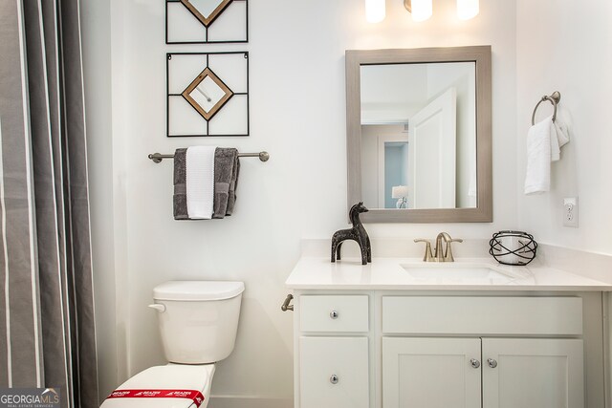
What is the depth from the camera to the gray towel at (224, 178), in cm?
160.0
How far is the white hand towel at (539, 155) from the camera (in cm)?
133.4
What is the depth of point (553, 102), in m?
1.353
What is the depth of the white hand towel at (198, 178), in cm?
159.4
